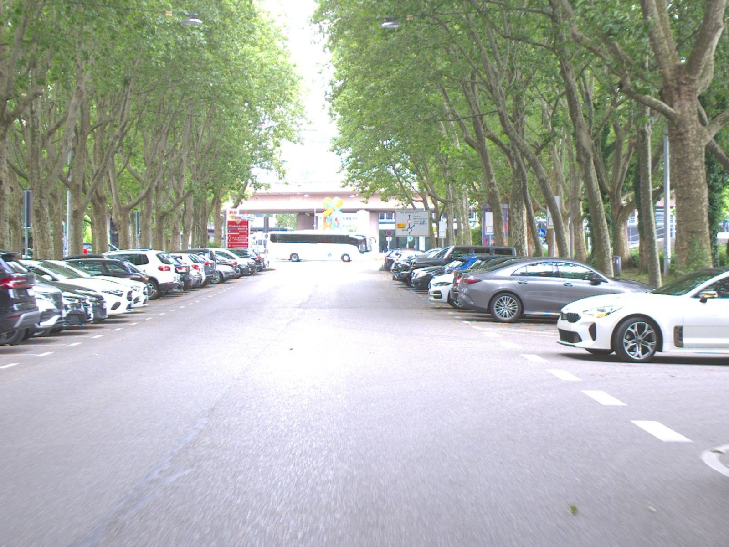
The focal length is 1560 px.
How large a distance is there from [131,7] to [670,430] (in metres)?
30.8

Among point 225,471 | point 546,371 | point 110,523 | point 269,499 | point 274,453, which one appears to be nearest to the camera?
point 110,523

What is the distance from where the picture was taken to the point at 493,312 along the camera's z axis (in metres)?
33.6

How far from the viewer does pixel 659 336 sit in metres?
22.0

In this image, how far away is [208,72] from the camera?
64544mm

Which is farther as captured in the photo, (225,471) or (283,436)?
(283,436)

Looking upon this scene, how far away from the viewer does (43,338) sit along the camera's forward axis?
2783 cm

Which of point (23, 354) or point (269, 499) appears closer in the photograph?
point (269, 499)

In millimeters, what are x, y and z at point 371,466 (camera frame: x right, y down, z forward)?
(50, 1360, 11105)

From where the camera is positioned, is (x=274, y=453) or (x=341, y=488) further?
(x=274, y=453)

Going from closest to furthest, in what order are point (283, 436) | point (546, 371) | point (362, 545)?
point (362, 545) → point (283, 436) → point (546, 371)

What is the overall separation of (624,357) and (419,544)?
1573 centimetres

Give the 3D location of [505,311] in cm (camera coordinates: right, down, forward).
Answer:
(303, 80, 3334)

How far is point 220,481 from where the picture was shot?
10.2m

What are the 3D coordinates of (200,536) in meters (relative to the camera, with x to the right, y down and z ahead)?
(-0.87, 1.38, 8.26)

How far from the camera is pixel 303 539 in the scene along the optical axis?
325 inches

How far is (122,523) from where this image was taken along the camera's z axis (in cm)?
871

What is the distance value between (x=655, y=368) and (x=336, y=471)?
11.4 metres

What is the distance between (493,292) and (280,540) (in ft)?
83.6

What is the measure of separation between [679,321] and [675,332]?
0.19m

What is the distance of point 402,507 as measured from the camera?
365 inches

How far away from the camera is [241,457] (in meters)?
11.4

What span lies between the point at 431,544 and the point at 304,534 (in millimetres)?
689
